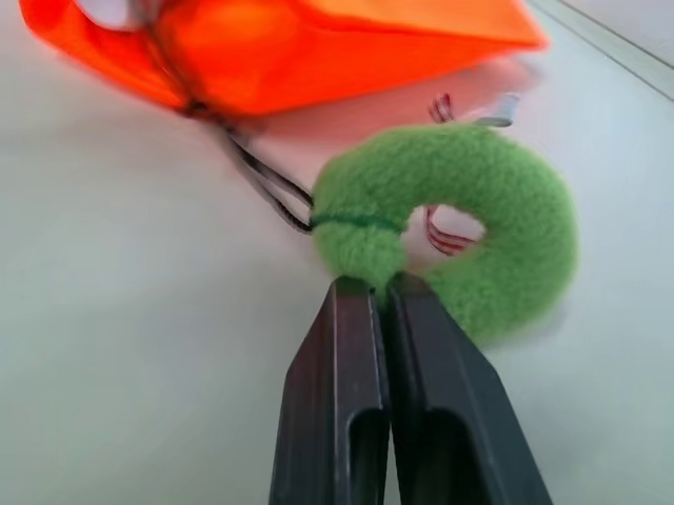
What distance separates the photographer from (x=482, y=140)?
0.300 feet

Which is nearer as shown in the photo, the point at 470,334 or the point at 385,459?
the point at 385,459

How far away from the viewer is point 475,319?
9.4cm

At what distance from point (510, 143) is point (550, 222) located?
20 millimetres

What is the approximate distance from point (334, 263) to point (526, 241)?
0.043m

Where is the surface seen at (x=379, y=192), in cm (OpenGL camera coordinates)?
(1.0, 1.3, -9.2)

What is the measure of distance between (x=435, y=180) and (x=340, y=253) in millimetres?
27

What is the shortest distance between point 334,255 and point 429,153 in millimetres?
31

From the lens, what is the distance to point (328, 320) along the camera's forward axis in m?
0.075

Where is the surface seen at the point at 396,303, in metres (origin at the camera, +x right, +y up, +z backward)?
(0.012, -0.010, -0.080)

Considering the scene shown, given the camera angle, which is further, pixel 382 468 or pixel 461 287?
pixel 461 287

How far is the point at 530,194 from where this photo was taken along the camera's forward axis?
0.091m

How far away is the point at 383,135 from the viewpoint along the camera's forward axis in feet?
0.312

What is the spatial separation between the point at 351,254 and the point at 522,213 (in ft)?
0.128

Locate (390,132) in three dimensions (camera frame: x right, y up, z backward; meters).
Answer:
(0.013, 0.028, -0.095)

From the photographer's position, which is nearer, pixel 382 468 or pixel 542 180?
pixel 382 468

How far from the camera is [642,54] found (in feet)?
0.795

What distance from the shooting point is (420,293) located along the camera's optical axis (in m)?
0.083

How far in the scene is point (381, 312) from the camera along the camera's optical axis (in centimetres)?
8.6

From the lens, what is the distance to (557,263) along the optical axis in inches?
3.68

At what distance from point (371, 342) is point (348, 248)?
0.026 meters
